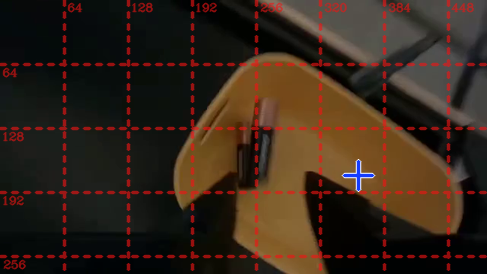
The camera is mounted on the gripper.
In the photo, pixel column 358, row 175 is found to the right of the gripper.
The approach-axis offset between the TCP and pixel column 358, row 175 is 2.4 inches.
